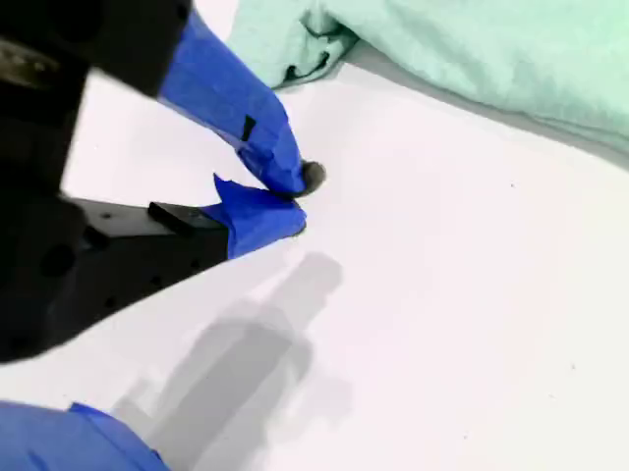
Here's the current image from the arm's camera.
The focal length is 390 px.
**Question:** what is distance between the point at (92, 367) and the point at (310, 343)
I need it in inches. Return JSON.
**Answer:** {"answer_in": 4.0}

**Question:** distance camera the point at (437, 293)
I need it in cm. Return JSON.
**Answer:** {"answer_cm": 12.5}

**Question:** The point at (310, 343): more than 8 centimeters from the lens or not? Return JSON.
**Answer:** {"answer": true}

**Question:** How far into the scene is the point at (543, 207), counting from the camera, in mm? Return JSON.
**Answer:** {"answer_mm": 125}

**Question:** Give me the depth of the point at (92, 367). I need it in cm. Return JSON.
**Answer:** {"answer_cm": 16.5}

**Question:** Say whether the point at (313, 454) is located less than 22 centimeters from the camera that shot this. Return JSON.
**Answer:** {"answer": true}

